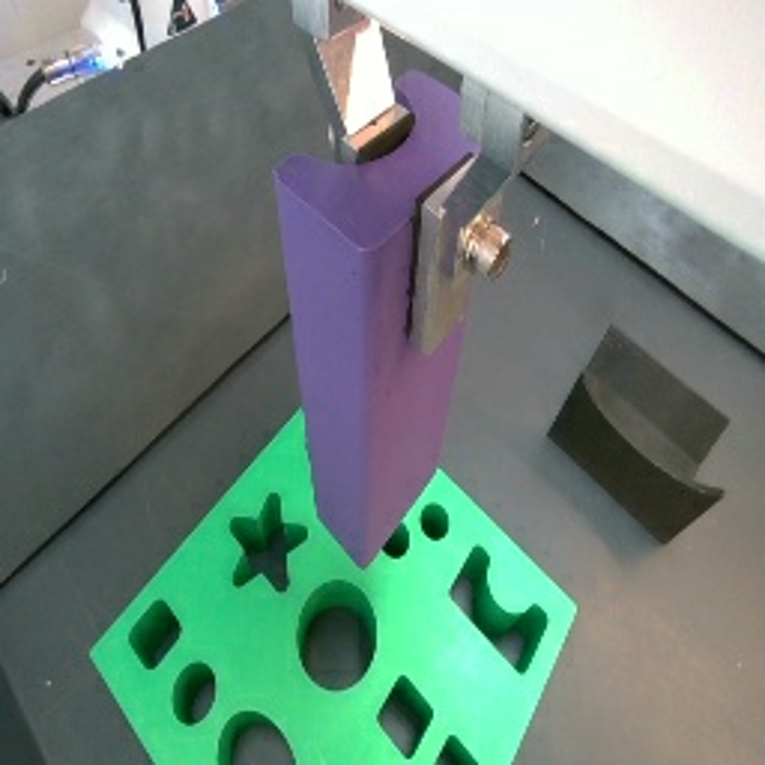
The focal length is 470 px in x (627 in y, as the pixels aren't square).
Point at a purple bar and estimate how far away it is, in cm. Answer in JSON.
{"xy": [375, 407], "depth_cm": 15.9}
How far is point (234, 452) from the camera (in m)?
0.41
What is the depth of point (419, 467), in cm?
23.4
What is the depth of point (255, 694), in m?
0.29
